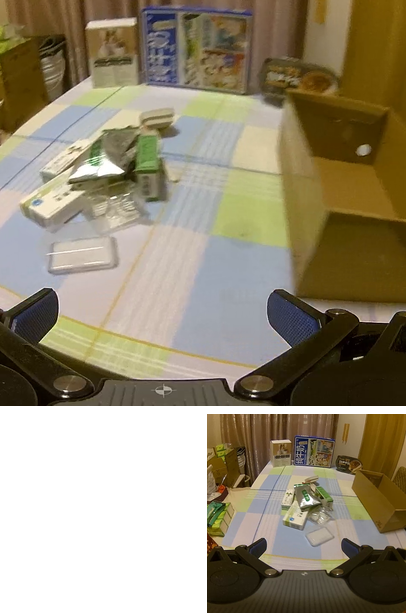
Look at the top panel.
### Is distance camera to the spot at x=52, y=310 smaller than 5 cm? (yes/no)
No

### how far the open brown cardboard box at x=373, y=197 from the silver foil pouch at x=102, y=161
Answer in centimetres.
45.9 cm

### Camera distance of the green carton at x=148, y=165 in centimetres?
44.6 cm

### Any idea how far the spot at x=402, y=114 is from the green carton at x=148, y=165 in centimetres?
84.4 cm

